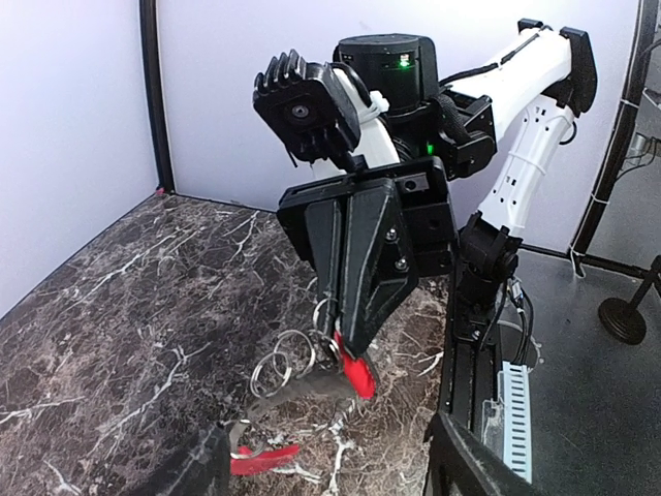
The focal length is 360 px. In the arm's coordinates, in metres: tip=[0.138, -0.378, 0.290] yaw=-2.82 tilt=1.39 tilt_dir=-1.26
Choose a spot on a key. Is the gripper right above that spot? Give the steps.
Key: at (357, 375)
Going straight down, the gripper lands: below the image
Offset right in the image: about 0.015 m
Offset up in the image: about 0.049 m
Image right, in the arm's axes = (cos(yaw), sin(yaw)) = (cos(-2.82), sin(-2.82)) = (-0.949, -0.316)
Image up, in the arm's axes = (-sin(yaw), cos(yaw)) = (0.316, -0.949)
Move = offset right * image right + offset up * image up = 0.015 * (-0.949, -0.316) + 0.049 * (0.316, -0.949) = (0.001, -0.051) m
Target = tip + move = (0.138, -0.378) + (0.001, -0.051) = (0.139, -0.429) m
Length of the move = sqrt(0.001^2 + (-0.051)^2) = 0.051 m
Lined up (within 0.02 m)? 0.051 >= 0.02, so no
